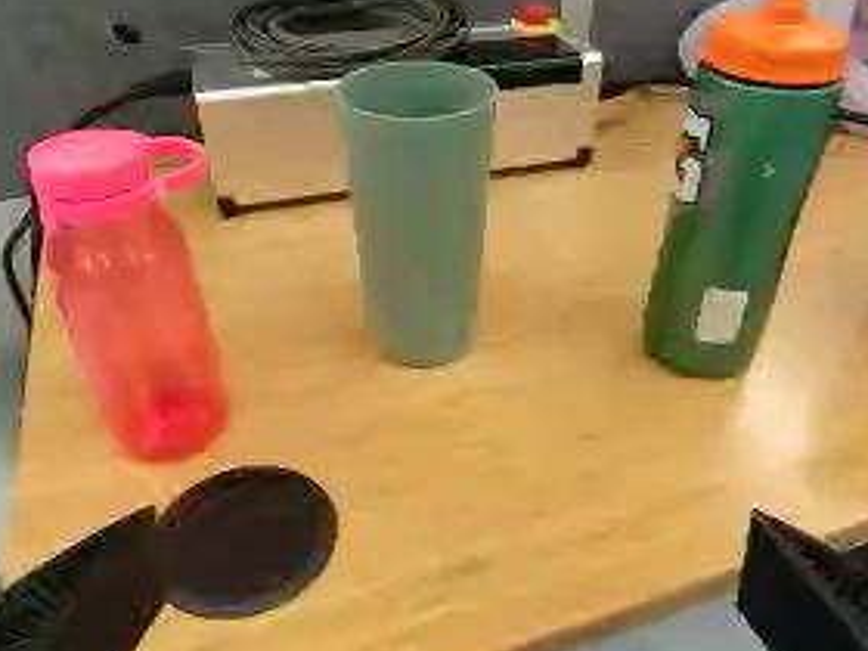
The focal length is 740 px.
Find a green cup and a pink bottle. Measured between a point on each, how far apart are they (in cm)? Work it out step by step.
Green cup: pixel (398, 206), depth ≈ 40.5 cm
Pink bottle: pixel (113, 249), depth ≈ 34.1 cm
Gap in the image plane ≈ 13.1 cm
Depth gap = 40.5 − 34.1 = 6.4 cm
Straight-line distance = √(gap in the image plane² + depth gap²) = √(13.1² + 6.4²) = 14.6 cm
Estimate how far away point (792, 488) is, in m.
0.415
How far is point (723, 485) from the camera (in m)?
0.417
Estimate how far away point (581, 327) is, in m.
0.526
